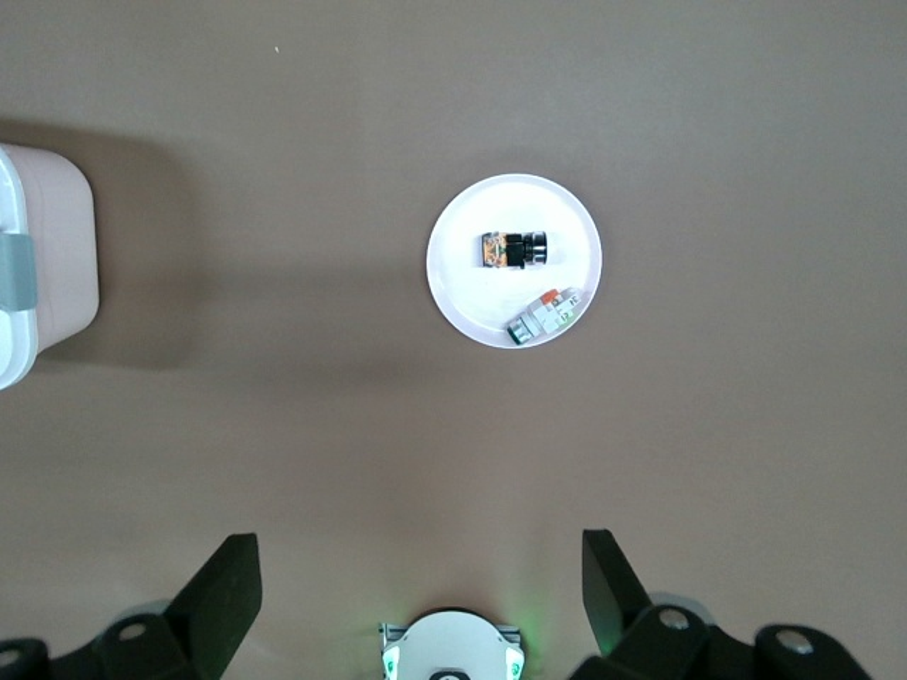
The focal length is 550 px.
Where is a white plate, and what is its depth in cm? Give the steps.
Position in the image: (479, 298)
Endpoints: (427, 261), (601, 261)
Size in the image = 601 − 427 = 174 px
Real size ≈ 18.5 cm
Depth = focal length × real size ÷ size in the image = 550 × 18.5 ÷ 174 = 58.5 cm
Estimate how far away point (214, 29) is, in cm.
54.0
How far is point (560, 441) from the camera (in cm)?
65.3
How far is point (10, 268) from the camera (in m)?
0.447
